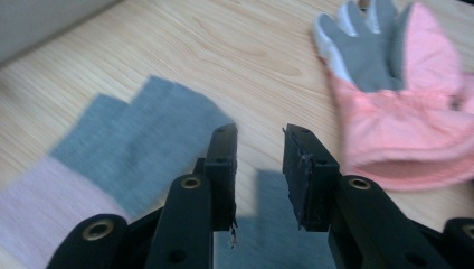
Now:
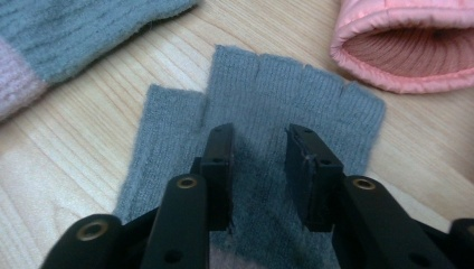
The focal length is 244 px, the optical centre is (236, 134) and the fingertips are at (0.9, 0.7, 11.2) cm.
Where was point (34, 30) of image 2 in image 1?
[120, 177]
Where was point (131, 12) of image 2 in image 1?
[188, 148]
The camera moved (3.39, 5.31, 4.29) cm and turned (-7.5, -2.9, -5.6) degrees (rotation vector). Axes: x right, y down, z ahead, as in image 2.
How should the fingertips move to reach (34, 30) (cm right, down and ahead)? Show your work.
In image 1: (120, 177)
Lens distortion: small
Without the rotation = (120, 177) rotated by (7.5, 2.9, 5.6) degrees = (134, 134)
Parallax in y = 134 - 30 = 104 px
Pixels from centre = 134 - 134 = 0 px
Depth = (focal length * move down - pixels from centre * move ahead) / parallax = (244 * 5.31 - 0 * 4.29) / 104 = (1295.64 - 0) / 104 = 1295.64 / 104 = 12.5 cm
Right of the camera ≈ -10.5 cm
Down from the camera ≈ -5.3 cm
Offset = (right, down, depth) - fingertips = (-10.5, -5.3, 12.5) - (0.9, 0.7, 11.2) = (-11.4, -6.0, 1.3) cm
Would closing now pinch that exact spot? no
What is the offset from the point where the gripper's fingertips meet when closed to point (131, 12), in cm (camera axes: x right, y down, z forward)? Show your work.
In image 1: (188, 148)
Lens distortion: small
Without the rotation = (188, 148) rotated by (7.5, 2.9, 5.6) degrees = (201, 112)
Parallax in y = 112 - 12 = 100 px
Pixels from centre = 112 - 134 = -22 px
Depth = (focal length * move down - pixels from centre * move ahead) / parallax = (244 * 5.31 - (-22) * 4.29) / 100 = (1295.64 - (-94.38)) / 100 = 1390.02 / 100 = 13.9 cm
Right of the camera = (x - centre x) * depth / focal length = (131 - 236) * 13.9 / 244 = -6.0 cm
Down from the camera = (y - centre y) * depth / focal length = (12 - 134) * 13.9 / 244 = -7.0 cm
Offset = (right, down, depth) - fingertips = (-6.0, -7.0, 13.9) - (0.9, 0.7, 11.2) = (-6.9, -7.7, 2.7) cm
Would closing now pinch that exact spot? no
